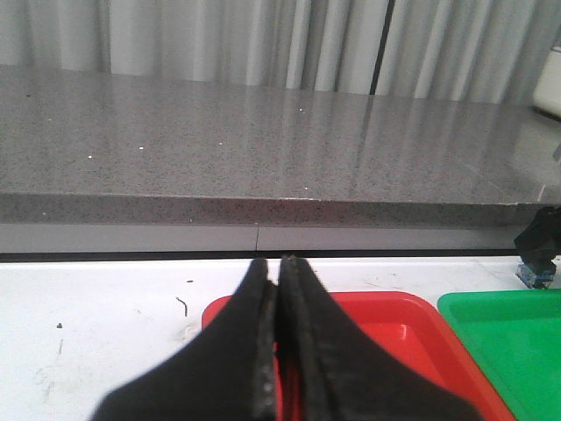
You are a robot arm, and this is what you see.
farther item, point [447, 28] vs point [177, 253]: Point [447, 28]
camera-to-point [65, 131] distance: 67.8 cm
point [284, 263] distance to camera: 11.6 cm
point [71, 293] or point [412, 257] farther away: Point [412, 257]
camera range to point [17, 64]: 100.2 cm
Euclidean distance point [447, 28] to point [71, 293]: 103.3 cm
